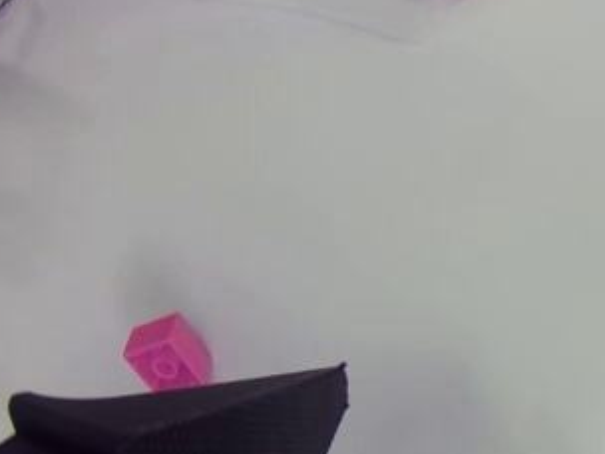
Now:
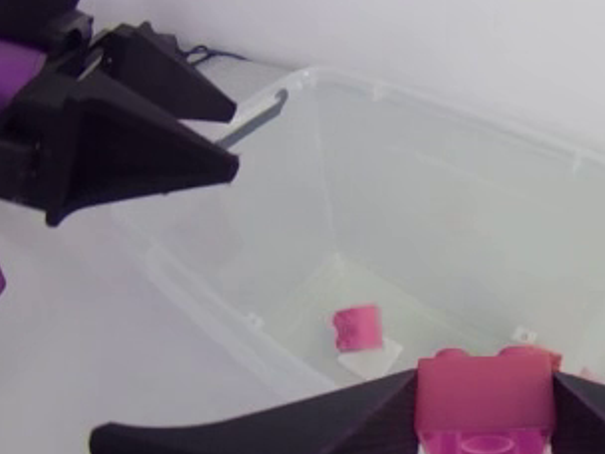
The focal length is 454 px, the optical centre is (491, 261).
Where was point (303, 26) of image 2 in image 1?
out of view
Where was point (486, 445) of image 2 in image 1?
moved
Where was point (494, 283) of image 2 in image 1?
out of view
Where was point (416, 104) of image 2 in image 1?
out of view
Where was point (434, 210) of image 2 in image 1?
out of view
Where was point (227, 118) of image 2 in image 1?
out of view
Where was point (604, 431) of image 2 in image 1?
on the gripper
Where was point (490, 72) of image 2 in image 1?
out of view
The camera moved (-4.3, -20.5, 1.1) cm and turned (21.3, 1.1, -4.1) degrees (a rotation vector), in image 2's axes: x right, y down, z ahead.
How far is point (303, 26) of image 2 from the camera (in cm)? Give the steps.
Match in image 1: out of view, so can't triangulate
Depth by eye ≈ 59.1 cm
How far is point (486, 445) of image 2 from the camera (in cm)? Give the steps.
Match in image 1: it moved, so can't triangulate
Depth by eye ≈ 10.7 cm
